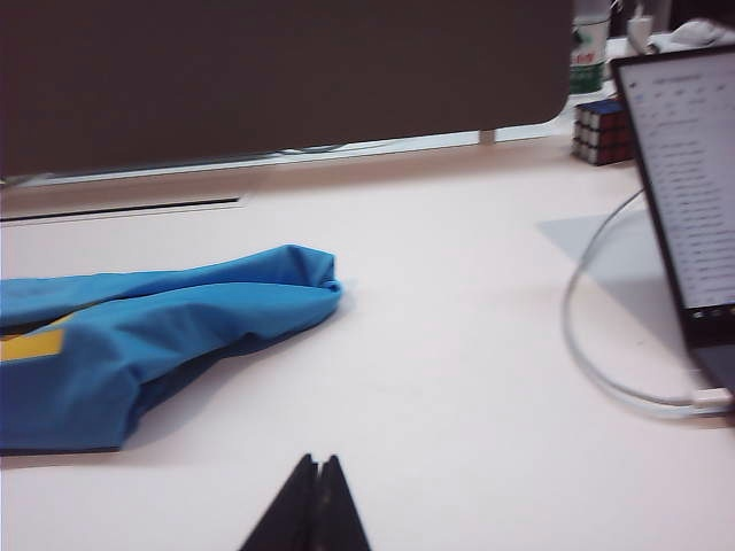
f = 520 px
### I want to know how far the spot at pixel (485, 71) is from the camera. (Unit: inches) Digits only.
25.9

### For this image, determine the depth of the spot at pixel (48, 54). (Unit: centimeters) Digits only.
67.2

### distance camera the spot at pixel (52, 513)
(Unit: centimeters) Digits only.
27.2

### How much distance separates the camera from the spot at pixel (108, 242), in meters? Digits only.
0.573

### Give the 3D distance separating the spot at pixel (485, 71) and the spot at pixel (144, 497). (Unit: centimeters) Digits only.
59.3

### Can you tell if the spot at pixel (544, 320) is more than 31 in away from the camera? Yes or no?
No.

